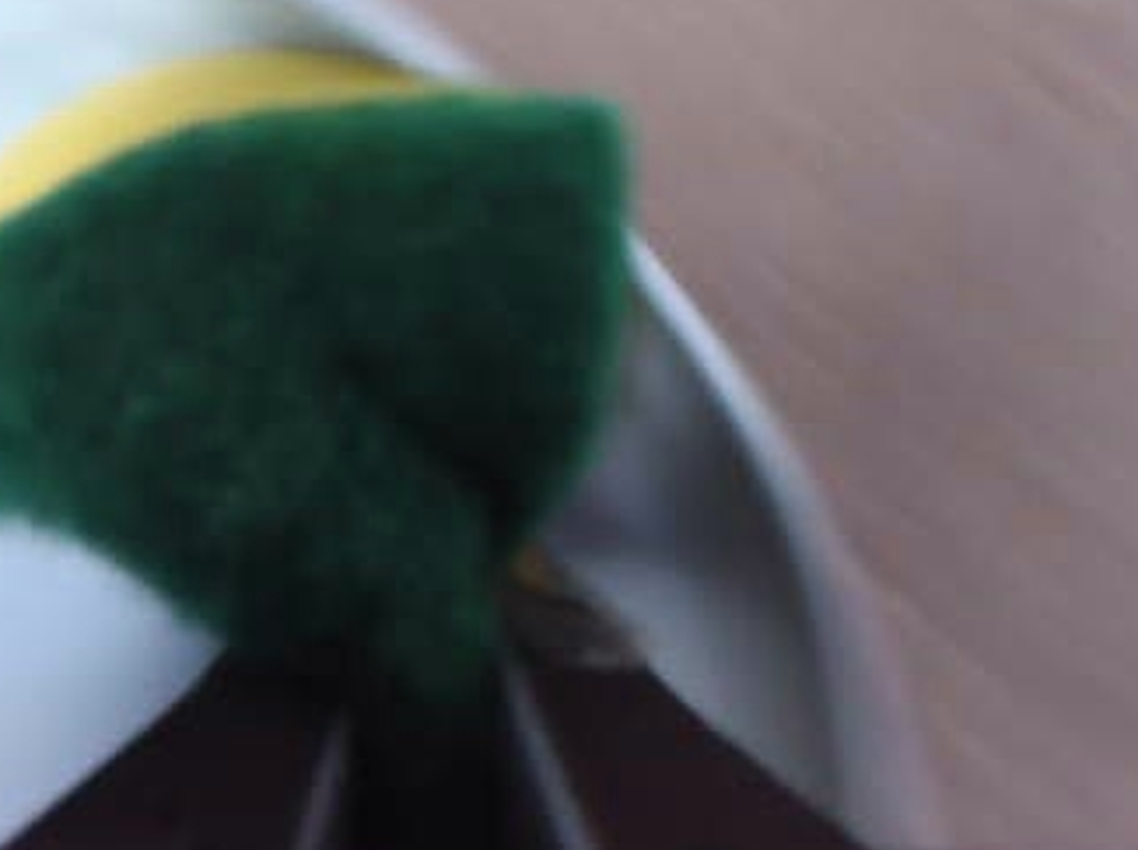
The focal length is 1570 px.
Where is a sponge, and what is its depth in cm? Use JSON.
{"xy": [281, 358], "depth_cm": 10.5}
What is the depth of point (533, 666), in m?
0.102
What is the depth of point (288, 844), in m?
0.081
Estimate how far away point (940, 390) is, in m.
0.289
